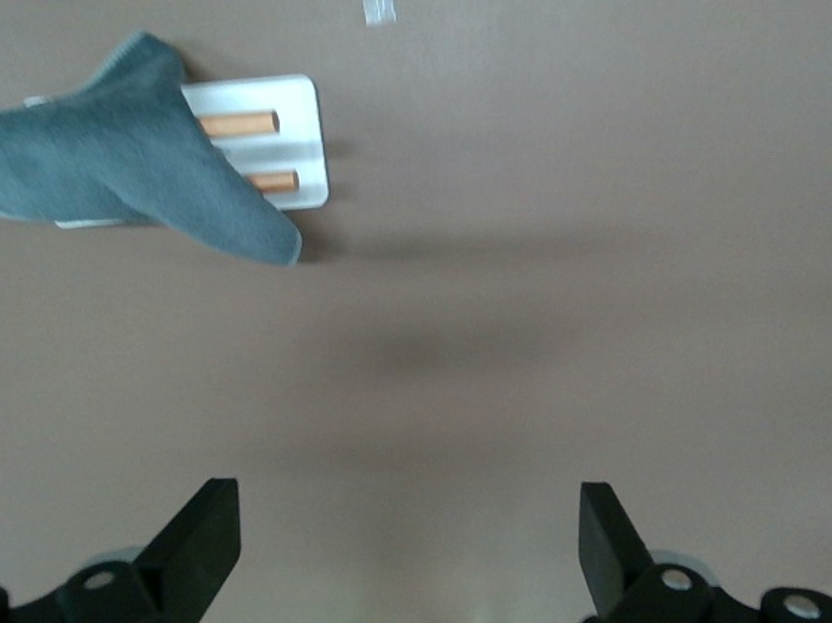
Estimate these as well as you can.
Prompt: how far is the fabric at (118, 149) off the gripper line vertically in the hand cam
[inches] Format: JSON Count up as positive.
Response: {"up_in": 4.8}

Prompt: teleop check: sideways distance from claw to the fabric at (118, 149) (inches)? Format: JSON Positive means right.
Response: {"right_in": -7.6}

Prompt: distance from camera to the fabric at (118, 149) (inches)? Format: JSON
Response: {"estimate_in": 13.8}

